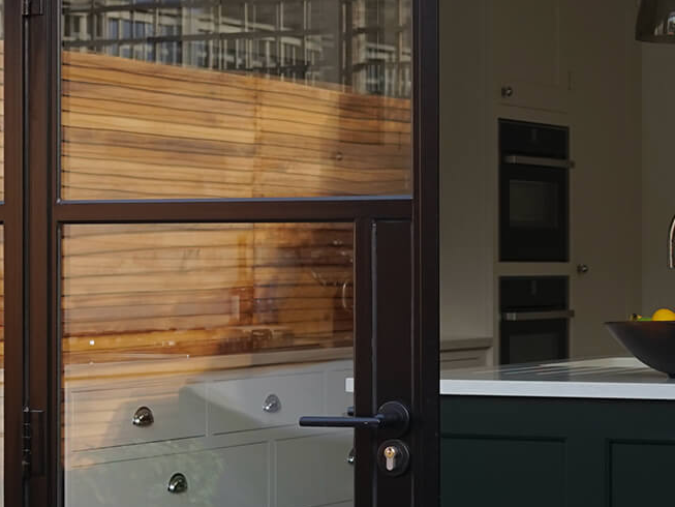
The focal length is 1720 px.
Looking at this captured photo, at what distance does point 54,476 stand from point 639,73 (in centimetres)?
531

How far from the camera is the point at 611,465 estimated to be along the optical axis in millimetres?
3841

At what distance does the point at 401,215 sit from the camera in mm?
2622

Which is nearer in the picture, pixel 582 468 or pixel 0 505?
pixel 0 505

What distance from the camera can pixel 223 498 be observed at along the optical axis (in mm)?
2759

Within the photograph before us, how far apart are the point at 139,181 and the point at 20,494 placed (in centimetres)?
56

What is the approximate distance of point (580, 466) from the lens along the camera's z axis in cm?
388

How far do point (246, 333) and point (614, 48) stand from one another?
508cm

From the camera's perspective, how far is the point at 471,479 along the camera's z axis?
4027 mm

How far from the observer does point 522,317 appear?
6.83 meters

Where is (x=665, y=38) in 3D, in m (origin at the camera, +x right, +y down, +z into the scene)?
(0.90, -0.59, 4.67)

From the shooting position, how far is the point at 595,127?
740 centimetres

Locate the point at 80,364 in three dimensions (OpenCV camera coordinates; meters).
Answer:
(-0.41, 0.18, 2.88)

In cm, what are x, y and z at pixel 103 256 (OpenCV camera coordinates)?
(-37, 0, 286)

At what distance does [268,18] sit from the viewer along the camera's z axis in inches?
107

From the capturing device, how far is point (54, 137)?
2.90 metres

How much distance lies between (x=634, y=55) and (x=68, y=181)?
17.1 ft

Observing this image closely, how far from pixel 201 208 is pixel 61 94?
0.33 m

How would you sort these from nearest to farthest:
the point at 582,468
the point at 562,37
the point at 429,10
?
the point at 429,10, the point at 582,468, the point at 562,37

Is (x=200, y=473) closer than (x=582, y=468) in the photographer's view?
Yes

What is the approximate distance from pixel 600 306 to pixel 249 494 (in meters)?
4.80

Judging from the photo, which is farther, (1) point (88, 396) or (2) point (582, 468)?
(2) point (582, 468)

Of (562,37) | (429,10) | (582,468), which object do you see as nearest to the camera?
(429,10)
